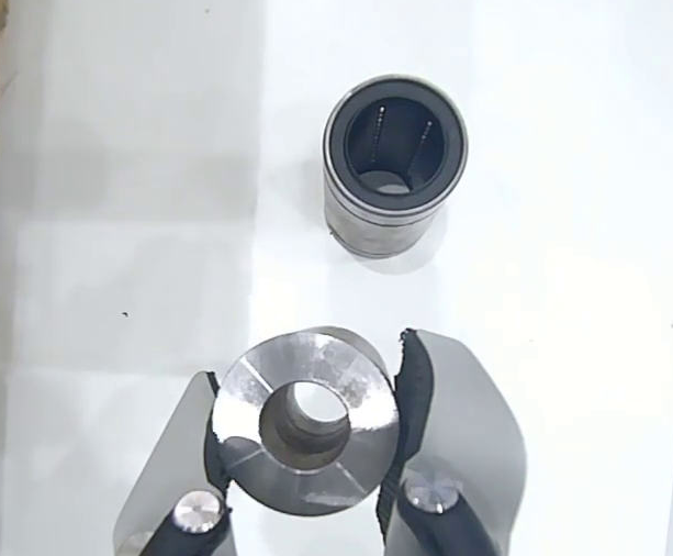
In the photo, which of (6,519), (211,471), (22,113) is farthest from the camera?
(22,113)

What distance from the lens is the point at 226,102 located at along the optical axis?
0.274 meters

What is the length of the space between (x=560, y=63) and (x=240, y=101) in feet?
0.521

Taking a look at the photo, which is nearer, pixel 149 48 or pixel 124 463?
pixel 124 463

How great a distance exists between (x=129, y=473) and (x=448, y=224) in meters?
0.198

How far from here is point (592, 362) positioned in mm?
249

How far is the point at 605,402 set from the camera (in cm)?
24.6

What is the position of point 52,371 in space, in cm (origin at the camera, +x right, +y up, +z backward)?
(-14.3, -4.6, -25.1)

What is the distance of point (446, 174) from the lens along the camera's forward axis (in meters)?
0.196

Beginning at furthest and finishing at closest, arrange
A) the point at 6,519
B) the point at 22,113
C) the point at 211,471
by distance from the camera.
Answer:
the point at 22,113
the point at 6,519
the point at 211,471

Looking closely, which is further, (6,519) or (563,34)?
(563,34)

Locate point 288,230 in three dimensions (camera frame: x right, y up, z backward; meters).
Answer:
(-0.026, 0.022, -0.263)

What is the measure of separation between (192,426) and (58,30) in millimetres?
263

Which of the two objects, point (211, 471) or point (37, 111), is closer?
point (211, 471)

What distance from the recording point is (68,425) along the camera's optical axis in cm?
24.6

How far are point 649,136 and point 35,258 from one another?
12.20 inches

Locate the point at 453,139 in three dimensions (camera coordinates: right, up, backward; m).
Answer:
(0.040, 0.049, -0.197)

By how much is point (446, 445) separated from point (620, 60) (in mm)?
263

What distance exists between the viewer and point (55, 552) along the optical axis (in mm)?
234

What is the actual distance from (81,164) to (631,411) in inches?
11.69

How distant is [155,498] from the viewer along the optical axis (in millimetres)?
87

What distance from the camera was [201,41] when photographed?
0.280 metres

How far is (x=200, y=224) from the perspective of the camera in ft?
0.865
